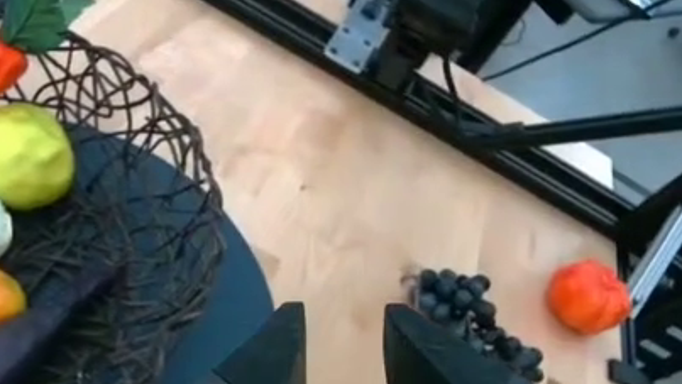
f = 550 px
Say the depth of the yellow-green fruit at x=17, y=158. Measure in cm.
It's roughly 34.5 cm from the lens.
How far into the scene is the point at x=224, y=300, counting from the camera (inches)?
Maybe 16.9 in.
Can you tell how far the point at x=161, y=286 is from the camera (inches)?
15.0 in or so.
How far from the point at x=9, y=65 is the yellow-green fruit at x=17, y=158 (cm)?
Just about 6.5 cm.
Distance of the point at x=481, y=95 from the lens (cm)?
79.3 cm from the camera.
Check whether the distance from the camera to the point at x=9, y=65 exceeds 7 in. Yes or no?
Yes
